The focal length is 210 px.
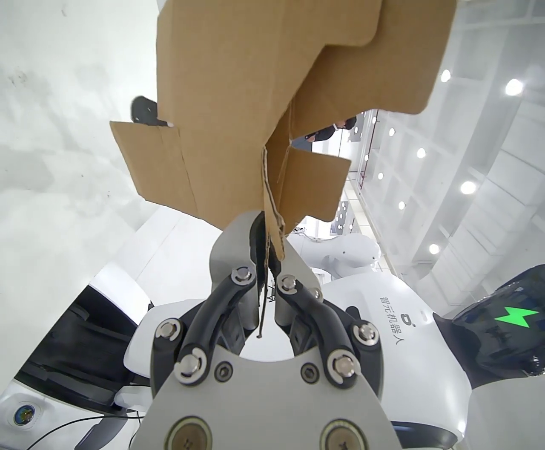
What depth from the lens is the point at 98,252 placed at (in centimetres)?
33.8

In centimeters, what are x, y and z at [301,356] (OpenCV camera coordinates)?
(1.1, 3.9, 6.3)

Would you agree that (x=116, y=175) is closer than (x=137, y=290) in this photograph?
Yes

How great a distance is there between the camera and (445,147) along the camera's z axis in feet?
15.075

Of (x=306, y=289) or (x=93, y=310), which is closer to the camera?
(x=306, y=289)

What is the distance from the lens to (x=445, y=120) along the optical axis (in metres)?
4.523

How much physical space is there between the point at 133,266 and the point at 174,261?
451 millimetres

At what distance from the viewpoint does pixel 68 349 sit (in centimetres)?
59.7

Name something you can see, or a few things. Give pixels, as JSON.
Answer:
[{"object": "carton", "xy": [255, 84]}]

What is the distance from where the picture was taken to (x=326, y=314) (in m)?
0.074

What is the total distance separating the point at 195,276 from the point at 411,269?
20.413ft

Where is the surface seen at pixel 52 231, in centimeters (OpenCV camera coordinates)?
(-29.6, 0.0, 26.4)

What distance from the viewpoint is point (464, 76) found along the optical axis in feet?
12.790

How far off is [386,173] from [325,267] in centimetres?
754.7

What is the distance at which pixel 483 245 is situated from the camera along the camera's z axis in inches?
153.48

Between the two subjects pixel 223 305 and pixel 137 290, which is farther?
pixel 137 290

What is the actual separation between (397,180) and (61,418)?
7.762m

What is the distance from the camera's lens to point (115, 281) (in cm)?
74.7
